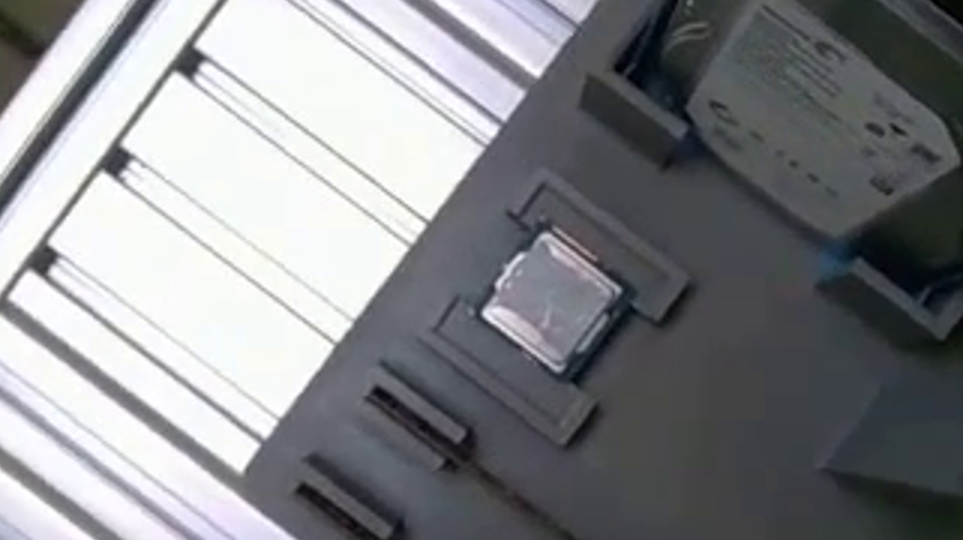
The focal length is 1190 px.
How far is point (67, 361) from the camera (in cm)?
37.9
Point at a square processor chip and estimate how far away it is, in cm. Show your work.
Position in the image: (553, 301)
Endpoints: (505, 265), (601, 337)
Size in pixels = √((601 − 505)² + (337 − 265)²) = 120 px
True size ≈ 3.6 cm
Depth = focal length × true size ÷ size in pixels = 1190 × 3.6 ÷ 120 = 35.7 cm
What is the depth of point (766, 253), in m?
0.37
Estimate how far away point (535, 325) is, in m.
0.36
